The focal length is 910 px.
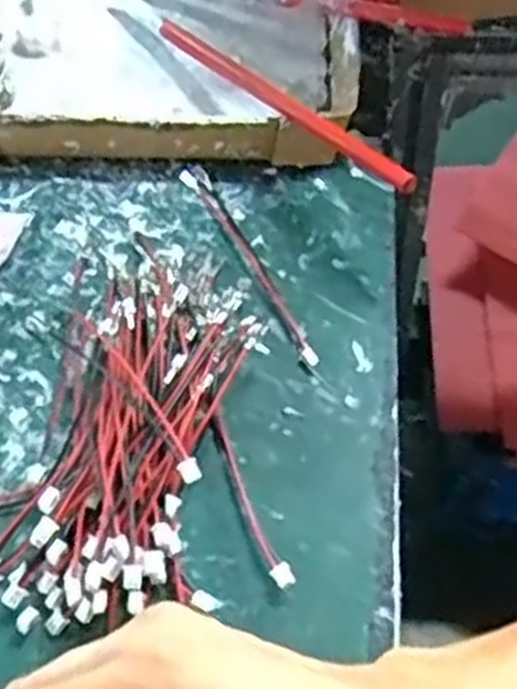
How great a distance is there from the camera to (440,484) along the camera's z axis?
3.749ft

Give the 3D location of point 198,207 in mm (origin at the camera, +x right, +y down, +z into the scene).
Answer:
(-32, -73, 480)

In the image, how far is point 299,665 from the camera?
28.1 cm

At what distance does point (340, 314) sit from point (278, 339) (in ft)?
0.109

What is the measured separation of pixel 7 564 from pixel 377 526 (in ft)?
0.510

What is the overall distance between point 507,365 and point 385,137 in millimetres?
487

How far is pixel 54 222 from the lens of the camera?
47.9 centimetres

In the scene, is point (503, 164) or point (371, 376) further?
point (503, 164)

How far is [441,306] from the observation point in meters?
0.983

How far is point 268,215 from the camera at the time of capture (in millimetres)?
475

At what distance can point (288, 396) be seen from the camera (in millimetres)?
423

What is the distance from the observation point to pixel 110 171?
49.5 centimetres

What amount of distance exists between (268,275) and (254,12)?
0.191 m

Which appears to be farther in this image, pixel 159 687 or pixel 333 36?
pixel 333 36

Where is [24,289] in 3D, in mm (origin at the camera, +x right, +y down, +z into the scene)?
(-118, -28, 457)

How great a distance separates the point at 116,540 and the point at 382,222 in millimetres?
214

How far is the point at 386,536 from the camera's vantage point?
1.285 ft

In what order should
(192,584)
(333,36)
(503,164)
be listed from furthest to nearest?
(503,164) → (333,36) → (192,584)

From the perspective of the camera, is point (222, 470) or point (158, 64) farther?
point (158, 64)

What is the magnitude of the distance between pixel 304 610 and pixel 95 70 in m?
0.338

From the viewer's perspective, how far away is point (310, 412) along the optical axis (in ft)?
1.372

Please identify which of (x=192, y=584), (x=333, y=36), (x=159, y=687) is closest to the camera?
(x=159, y=687)

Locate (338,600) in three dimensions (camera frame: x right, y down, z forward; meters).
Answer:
(0.032, 0.102, 0.377)
